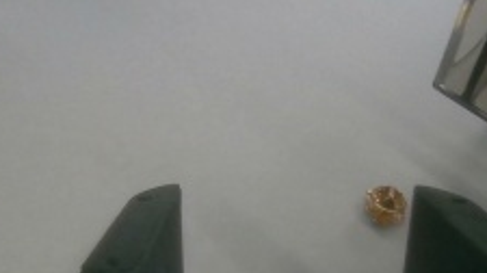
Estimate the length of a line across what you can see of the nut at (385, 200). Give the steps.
Physical size ≈ 1.3 cm
Endpoints: (385, 187), (385, 226)
Size in the image = 226 - 187 = 39 px
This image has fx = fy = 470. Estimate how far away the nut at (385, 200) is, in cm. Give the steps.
Depth = focal length · physical size / size in the image = 470 · 1.3 / 39 = 15.7 cm
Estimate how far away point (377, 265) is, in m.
0.14
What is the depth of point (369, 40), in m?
0.21
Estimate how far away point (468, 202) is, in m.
0.09
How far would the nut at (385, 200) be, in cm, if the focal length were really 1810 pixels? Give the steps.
Depth = focal length · physical size / size in the image = 1810 · 1.3 / 39 = 60.3 cm
